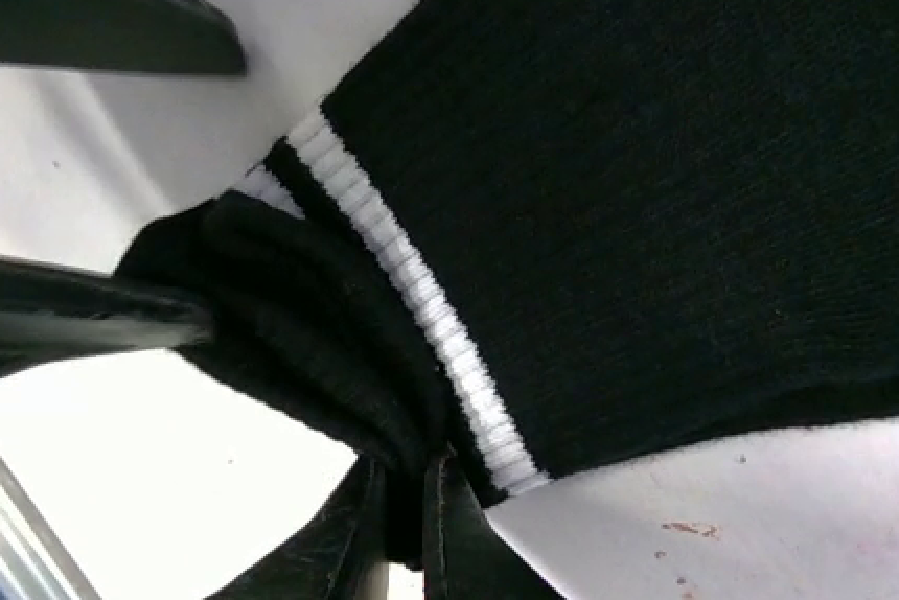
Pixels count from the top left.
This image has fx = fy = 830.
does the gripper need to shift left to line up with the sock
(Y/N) N
